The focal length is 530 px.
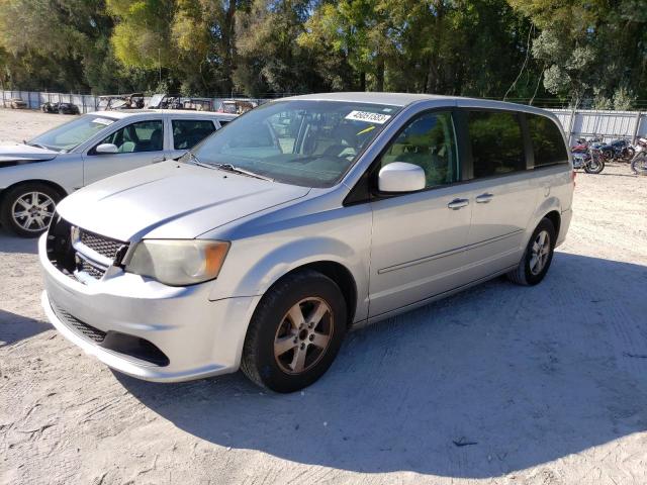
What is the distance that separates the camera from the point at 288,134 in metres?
4.06

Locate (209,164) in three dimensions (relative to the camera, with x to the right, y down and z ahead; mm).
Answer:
(-851, -586, 3963)

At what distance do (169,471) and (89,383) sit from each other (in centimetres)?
103

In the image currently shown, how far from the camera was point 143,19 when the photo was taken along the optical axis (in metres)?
46.8

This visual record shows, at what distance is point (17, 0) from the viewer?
171 feet

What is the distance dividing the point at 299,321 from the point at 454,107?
7.15ft

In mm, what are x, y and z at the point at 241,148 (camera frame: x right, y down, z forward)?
(-642, -737, 4129)

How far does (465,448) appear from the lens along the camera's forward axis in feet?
9.52

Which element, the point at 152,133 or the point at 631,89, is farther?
the point at 631,89

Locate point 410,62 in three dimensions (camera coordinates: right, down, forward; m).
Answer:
(5.80, -11.97, 35.16)

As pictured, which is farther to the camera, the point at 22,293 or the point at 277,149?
the point at 22,293

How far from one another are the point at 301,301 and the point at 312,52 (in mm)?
40311

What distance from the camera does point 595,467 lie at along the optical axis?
282cm

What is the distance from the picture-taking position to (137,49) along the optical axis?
4712cm

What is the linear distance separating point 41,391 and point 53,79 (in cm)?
6850

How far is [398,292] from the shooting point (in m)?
3.79

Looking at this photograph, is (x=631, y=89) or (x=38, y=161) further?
(x=631, y=89)

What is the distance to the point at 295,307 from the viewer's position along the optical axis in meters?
3.12

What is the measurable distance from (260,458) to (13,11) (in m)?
62.8

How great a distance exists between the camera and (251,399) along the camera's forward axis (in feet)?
10.6

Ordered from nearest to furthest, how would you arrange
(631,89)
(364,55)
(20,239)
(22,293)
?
1. (22,293)
2. (20,239)
3. (631,89)
4. (364,55)

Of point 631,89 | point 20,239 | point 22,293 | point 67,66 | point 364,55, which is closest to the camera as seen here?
point 22,293

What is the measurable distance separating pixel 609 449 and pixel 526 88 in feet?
115
